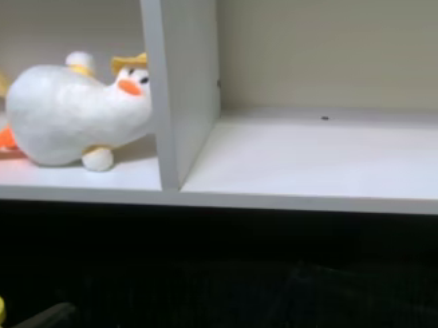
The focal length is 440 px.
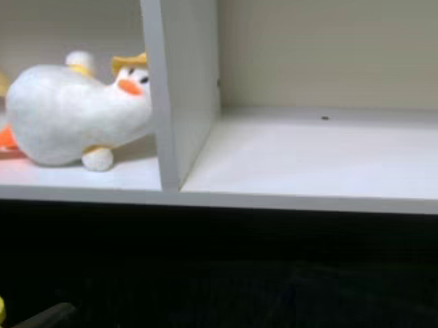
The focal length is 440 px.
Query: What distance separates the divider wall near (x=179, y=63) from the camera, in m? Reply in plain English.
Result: The divider wall near (x=179, y=63) sits 0.312 metres from the camera.
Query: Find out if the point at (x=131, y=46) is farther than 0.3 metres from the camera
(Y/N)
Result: Y
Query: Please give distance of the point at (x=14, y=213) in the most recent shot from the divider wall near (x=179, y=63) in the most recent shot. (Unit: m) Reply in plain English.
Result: The Euclidean distance from the point at (x=14, y=213) in the most recent shot to the divider wall near (x=179, y=63) in the most recent shot measures 0.279 metres.
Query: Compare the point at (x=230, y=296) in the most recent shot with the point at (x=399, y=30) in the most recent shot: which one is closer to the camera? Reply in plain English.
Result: Of the point at (x=230, y=296) in the most recent shot and the point at (x=399, y=30) in the most recent shot, the one in front from the camera's view is the point at (x=230, y=296) in the most recent shot.
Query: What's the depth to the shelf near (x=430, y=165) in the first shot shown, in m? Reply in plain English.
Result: The shelf near (x=430, y=165) in the first shot shown appears at a camera distance of 0.336 metres.
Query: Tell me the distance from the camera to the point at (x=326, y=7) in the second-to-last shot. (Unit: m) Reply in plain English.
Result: The point at (x=326, y=7) in the second-to-last shot sits 0.426 metres from the camera.
